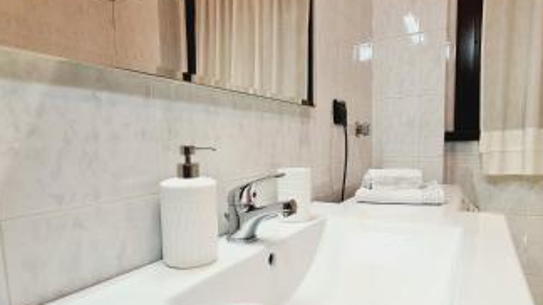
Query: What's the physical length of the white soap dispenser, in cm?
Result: approximately 14 cm
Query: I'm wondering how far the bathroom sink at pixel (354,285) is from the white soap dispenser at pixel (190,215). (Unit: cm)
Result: approximately 28 cm
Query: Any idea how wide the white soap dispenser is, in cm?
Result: approximately 6 cm
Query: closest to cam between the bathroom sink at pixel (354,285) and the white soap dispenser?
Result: the white soap dispenser
